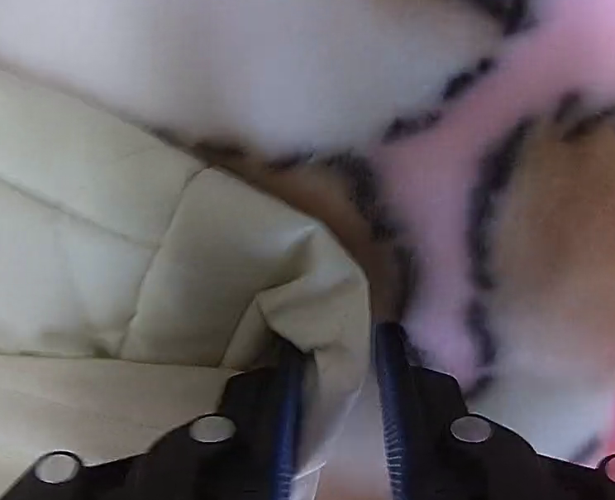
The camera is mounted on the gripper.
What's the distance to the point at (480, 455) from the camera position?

~7.2 centimetres

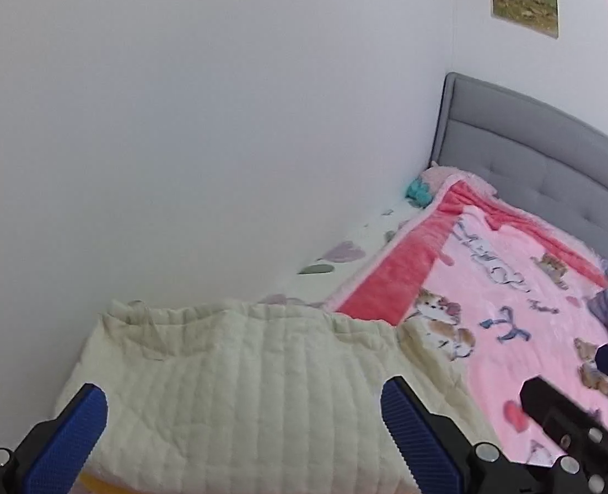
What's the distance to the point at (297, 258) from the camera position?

~91.2 centimetres

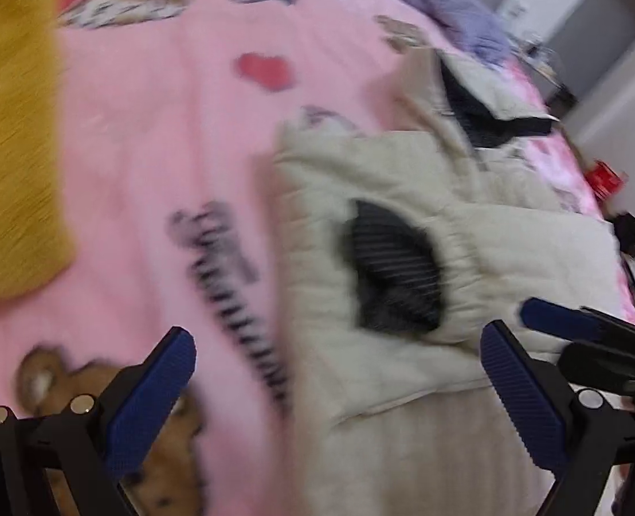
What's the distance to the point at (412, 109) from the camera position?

~40.8 centimetres

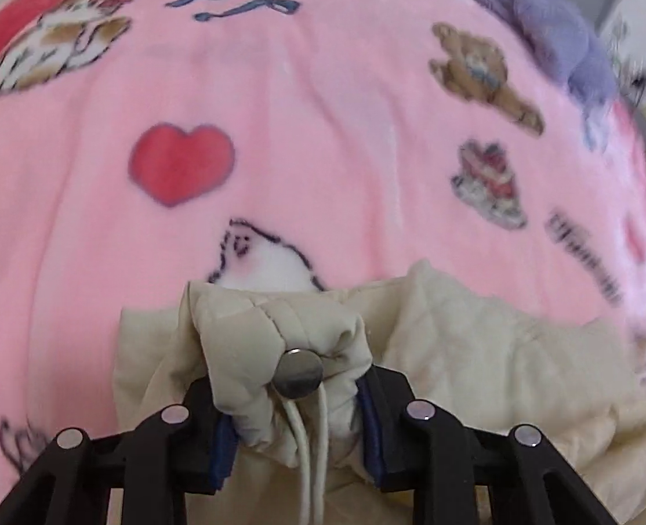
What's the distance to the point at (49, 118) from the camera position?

~21.1 centimetres

